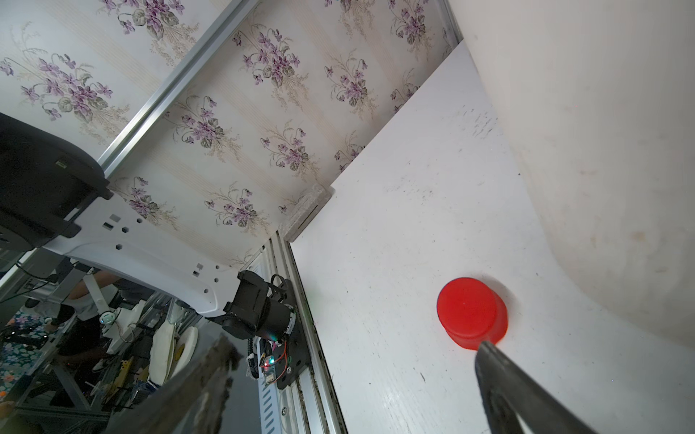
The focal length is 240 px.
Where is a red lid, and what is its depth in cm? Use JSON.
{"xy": [471, 309], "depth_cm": 26.4}
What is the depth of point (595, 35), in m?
0.070
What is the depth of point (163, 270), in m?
0.325
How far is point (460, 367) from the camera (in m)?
0.268
